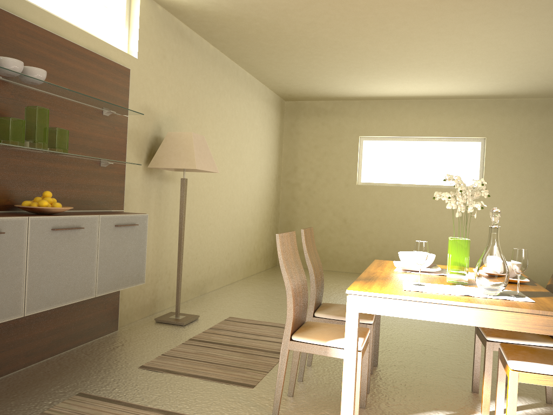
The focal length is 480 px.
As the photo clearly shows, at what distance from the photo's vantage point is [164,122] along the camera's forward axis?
4.77 meters

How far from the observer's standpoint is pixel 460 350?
410 centimetres

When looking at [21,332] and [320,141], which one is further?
[320,141]

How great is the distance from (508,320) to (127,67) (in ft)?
11.5

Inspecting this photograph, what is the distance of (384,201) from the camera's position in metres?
8.16

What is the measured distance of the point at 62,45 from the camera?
334 centimetres

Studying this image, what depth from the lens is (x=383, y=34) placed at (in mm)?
5042

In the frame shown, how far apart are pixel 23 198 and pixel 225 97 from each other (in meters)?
3.47

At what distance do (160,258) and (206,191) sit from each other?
3.99 feet

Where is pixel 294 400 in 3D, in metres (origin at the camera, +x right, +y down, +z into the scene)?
(0.11, 1.16, 2.89)

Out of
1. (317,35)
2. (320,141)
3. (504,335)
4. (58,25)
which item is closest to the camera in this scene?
(504,335)

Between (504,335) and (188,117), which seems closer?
(504,335)

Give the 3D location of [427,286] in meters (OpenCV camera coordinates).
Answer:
(0.80, 0.41, 2.52)

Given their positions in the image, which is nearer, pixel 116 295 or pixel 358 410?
pixel 358 410

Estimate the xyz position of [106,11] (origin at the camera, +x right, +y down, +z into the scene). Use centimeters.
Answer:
(-142, -164, 400)

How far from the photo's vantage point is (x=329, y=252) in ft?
27.7

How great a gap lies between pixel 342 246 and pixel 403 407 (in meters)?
5.53

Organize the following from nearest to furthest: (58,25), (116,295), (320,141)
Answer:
(58,25)
(116,295)
(320,141)

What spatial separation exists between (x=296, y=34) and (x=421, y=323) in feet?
10.9

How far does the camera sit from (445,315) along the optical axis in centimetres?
217

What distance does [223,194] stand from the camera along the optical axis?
20.5 feet

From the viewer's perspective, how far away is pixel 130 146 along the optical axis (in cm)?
424

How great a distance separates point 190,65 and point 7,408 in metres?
3.74
